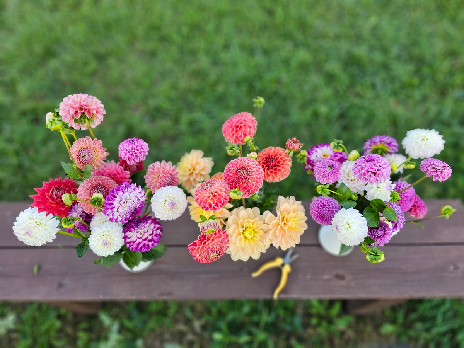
When the pruning shears located at (282, 266) and the yellow dahlia located at (246, 234) are compared by camera distance, the farther is the pruning shears.
When the white vase located at (330, 241) and the flower arrangement located at (102, 193) are compared by camera distance, the farther is the white vase.
The real width of the dahlia flower located at (285, 222) is roughly 92 millimeters.
In camera coordinates, the dahlia flower located at (285, 222) has a depth of 782 millimeters.
